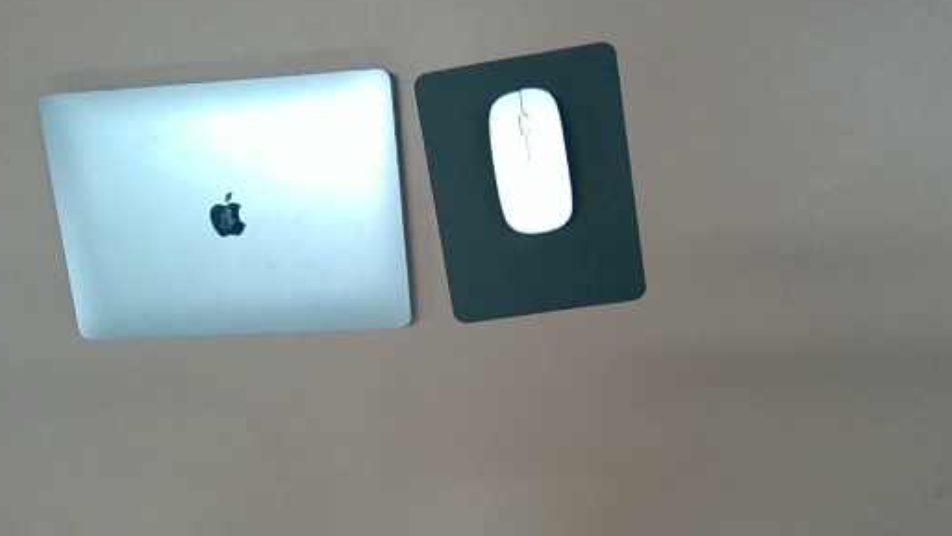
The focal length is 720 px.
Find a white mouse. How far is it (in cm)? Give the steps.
Position in the image: (532, 167)
Opposite edges: (519, 89), (541, 232)
Apparent size = √((541 − 519)² + (232 − 89)²) = 145 px
True size ≈ 11.4 cm
Depth = focal length × true size ÷ apparent size = 720 × 11.4 ÷ 145 = 56.6 cm
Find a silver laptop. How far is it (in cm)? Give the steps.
Position in the image: (226, 206)
Opposite edges: (60, 223), (400, 197)
Apparent size = √((400 − 60)² + (223 − 197)²) = 341 px
True size ≈ 30.3 cm
Depth = focal length × true size ÷ apparent size = 720 × 30.3 ÷ 341 = 64.0 cm
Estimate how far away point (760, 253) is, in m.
0.587
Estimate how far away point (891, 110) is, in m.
0.559
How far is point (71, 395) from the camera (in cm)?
65.3
